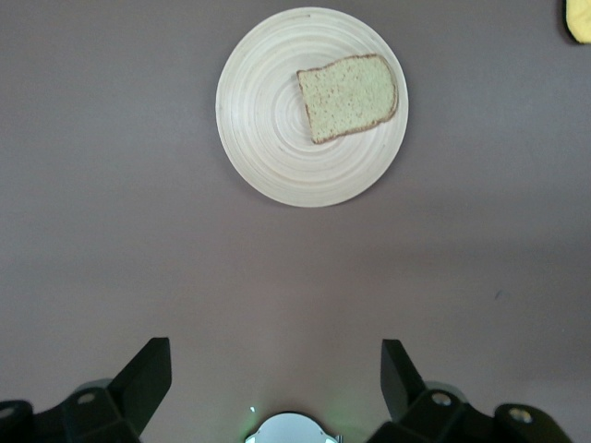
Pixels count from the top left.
Locate a plate and estimate the distance from the camera (inches). Answer: (x=267, y=119), 23.4 in
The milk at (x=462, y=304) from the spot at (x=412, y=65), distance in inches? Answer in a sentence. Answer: I'd need a view that shows the milk, and this one doesn't.
Locate the toast with one point. Answer: (x=348, y=96)
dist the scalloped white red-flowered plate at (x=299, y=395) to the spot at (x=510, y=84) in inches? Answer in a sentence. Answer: I can't answer that: there isn't a scalloped white red-flowered plate in the photo.
